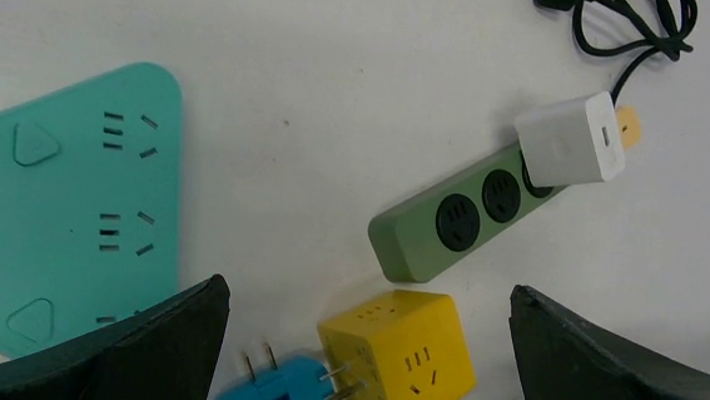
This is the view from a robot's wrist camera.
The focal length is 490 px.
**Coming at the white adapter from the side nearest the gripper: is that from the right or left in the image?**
left

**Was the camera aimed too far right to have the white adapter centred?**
no

